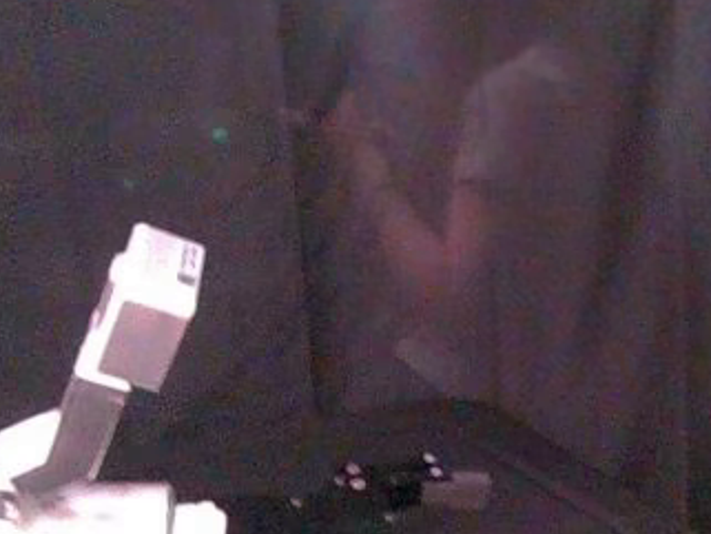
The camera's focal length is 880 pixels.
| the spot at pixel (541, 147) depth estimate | 84.9 cm. |
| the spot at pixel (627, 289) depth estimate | 87.4 cm. |
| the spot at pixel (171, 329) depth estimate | 29.9 cm. |
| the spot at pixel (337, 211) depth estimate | 83.7 cm. |
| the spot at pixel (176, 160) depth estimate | 78.4 cm. |
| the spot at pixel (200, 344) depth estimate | 82.6 cm. |
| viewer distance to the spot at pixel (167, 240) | 31.7 cm. |
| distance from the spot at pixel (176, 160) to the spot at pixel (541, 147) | 33.9 cm. |
